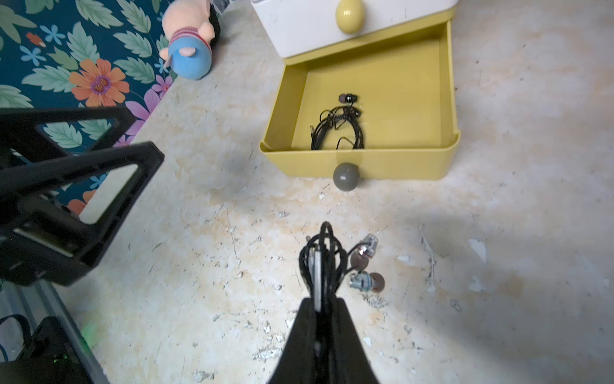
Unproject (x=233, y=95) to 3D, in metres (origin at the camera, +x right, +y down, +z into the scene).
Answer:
(-0.158, -0.163, 0.408)

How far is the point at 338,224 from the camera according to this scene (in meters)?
0.241

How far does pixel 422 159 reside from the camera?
0.192 m

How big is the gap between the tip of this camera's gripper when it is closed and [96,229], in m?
0.145

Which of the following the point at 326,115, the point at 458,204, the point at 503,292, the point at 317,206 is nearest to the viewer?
the point at 503,292

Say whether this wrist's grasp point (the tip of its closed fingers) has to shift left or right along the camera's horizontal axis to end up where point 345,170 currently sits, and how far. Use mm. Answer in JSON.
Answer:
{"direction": "right", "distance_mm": 29}

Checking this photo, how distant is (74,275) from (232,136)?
0.880 feet

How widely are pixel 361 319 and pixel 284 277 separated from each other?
0.090m

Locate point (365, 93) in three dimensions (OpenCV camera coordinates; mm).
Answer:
(66, -120, 295)

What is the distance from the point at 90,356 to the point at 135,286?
9.3 cm

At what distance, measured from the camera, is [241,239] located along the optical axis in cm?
27.8

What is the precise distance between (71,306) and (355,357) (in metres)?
0.507

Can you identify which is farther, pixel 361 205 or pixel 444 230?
pixel 361 205

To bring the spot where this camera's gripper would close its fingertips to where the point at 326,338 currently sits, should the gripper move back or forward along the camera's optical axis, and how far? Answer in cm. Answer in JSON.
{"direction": "back", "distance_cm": 1.9}

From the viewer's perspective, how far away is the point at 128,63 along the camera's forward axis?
0.515 metres

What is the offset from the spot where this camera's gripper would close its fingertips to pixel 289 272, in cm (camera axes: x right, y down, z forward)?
(-3.1, 3.8, 14.4)

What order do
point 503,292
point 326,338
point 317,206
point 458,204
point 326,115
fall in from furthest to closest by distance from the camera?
point 326,115, point 317,206, point 458,204, point 503,292, point 326,338

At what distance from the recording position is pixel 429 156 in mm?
186

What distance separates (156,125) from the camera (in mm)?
470

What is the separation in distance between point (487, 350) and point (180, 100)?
0.609 m

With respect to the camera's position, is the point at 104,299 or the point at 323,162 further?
the point at 104,299

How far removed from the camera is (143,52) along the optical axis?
1.741ft

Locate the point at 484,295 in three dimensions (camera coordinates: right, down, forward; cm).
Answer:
(13.7, 8.3, 17.6)

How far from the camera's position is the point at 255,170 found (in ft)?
1.038

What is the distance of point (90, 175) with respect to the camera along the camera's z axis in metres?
0.124

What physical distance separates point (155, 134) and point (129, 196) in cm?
39.9

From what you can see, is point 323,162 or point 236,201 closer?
point 323,162
